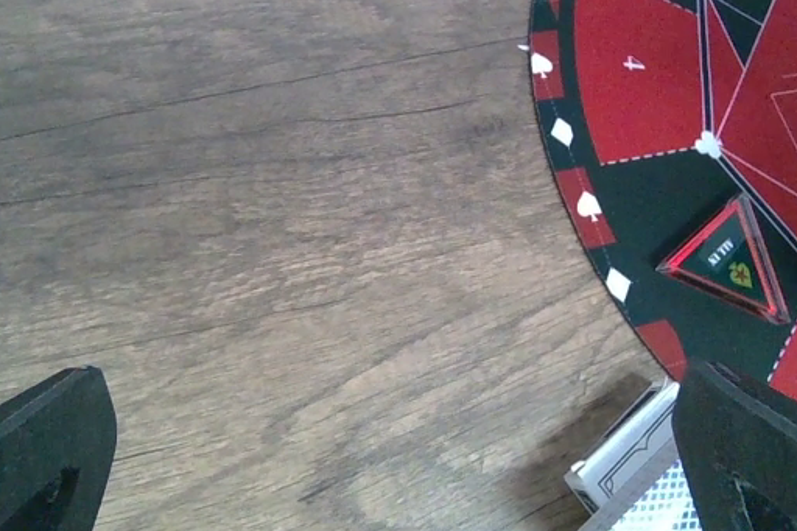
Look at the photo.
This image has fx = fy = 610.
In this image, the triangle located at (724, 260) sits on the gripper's right.
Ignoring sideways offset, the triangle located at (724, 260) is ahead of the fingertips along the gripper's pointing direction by 19.3 cm.
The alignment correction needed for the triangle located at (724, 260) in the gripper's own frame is 17.1 cm to the right and 9.7 cm down.
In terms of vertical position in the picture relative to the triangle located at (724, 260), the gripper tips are further down.
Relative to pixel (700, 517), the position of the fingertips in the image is higher.
